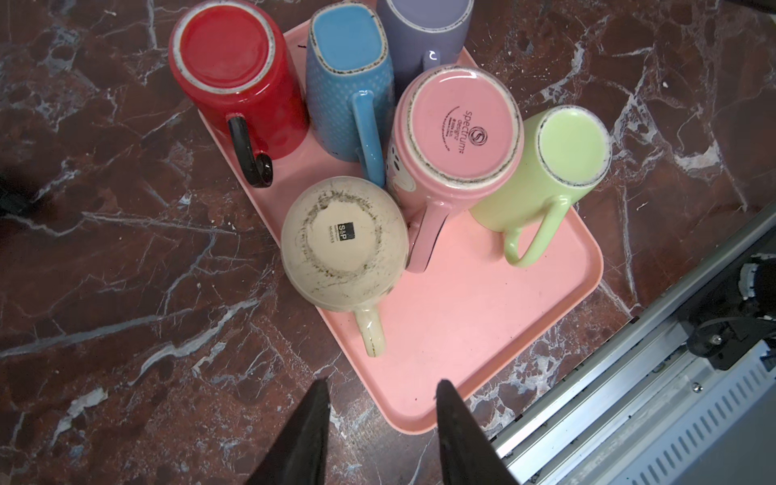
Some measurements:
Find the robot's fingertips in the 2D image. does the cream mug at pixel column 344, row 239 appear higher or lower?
higher
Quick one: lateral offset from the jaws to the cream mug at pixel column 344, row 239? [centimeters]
left 2.6
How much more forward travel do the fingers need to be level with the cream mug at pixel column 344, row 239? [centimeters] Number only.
10.3
